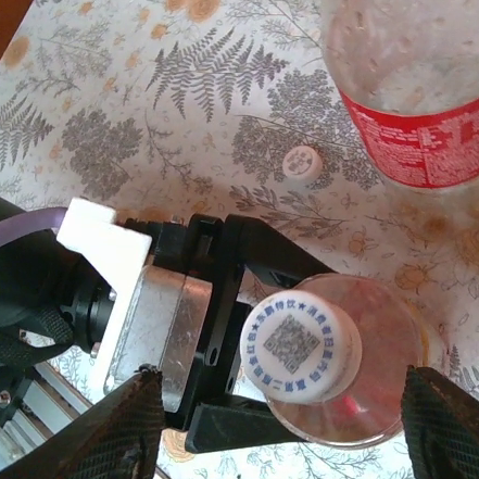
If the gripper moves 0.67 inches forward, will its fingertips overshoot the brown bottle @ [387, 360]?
No.
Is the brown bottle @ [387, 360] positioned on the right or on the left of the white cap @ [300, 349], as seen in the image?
Right.
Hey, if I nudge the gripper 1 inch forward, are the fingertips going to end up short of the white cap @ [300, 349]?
No.
